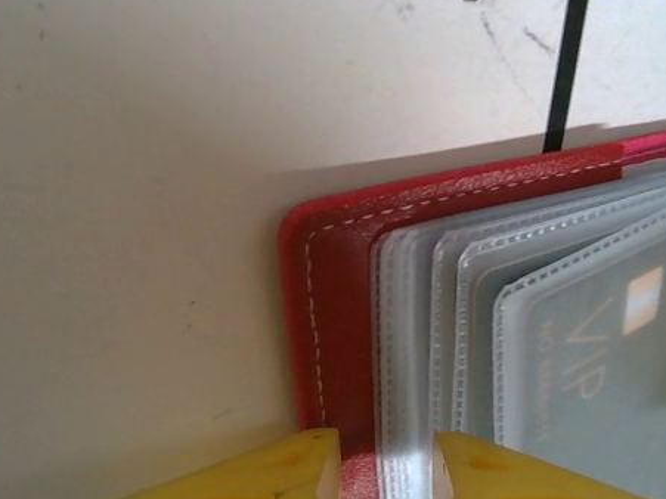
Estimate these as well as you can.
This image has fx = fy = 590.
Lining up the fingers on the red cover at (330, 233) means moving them 0.8 cm left and 3.8 cm up.
